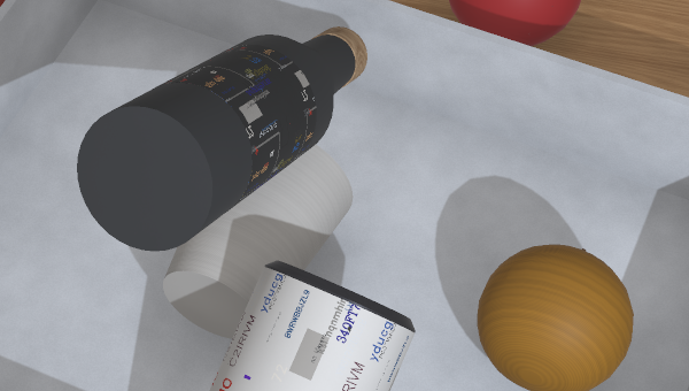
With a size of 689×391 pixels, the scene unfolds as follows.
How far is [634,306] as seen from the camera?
796 millimetres

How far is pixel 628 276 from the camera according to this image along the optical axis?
806 millimetres

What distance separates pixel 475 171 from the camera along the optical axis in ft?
2.77

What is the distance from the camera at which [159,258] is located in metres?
0.81

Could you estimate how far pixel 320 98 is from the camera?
71.2cm

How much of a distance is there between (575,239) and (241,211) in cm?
18.8

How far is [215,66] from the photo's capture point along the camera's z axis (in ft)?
2.19

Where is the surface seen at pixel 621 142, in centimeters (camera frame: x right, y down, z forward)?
(14.6, -2.8, 82.2)

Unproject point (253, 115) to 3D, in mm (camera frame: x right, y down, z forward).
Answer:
(-38, -33, 646)

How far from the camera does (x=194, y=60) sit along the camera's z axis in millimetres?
887

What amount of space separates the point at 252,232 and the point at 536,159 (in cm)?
19.0

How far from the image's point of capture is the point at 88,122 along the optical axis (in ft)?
2.82
